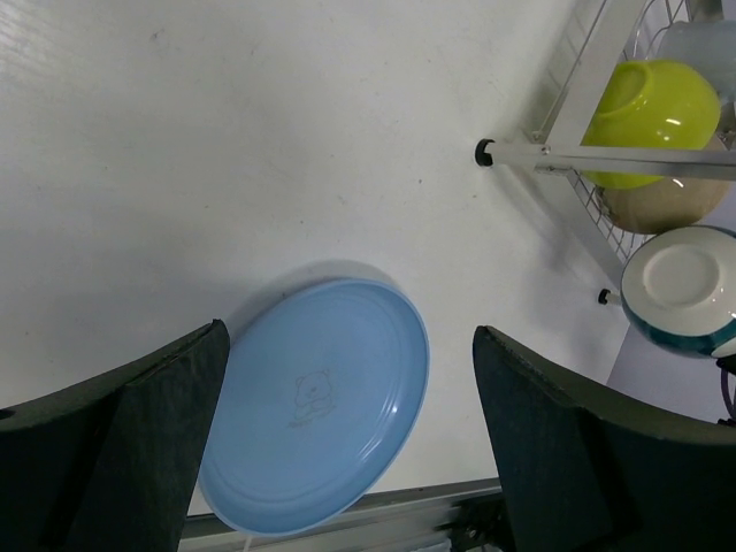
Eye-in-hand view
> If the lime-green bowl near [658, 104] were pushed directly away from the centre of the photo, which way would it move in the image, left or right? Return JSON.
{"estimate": "right"}
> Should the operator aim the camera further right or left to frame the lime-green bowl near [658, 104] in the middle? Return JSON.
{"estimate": "right"}
